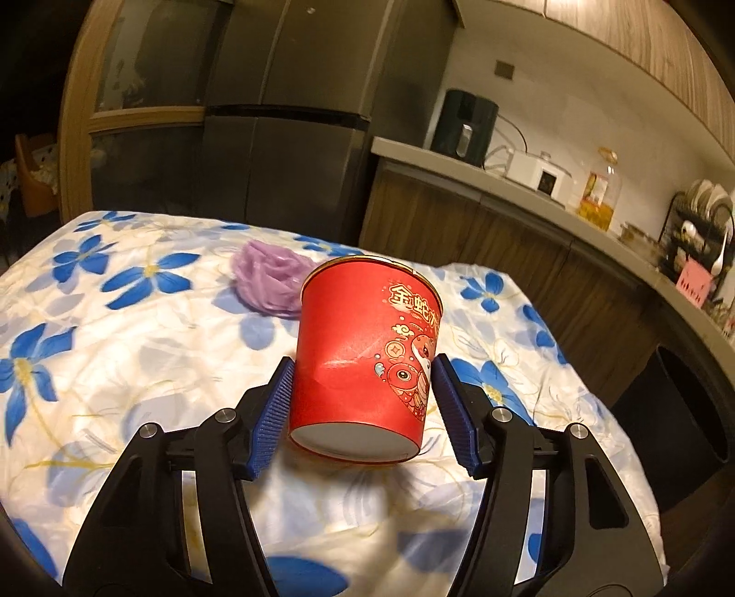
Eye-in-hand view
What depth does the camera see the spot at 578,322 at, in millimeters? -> 679 mm
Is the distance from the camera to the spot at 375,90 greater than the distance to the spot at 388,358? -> Yes
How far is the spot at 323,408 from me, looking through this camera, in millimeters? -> 90 mm
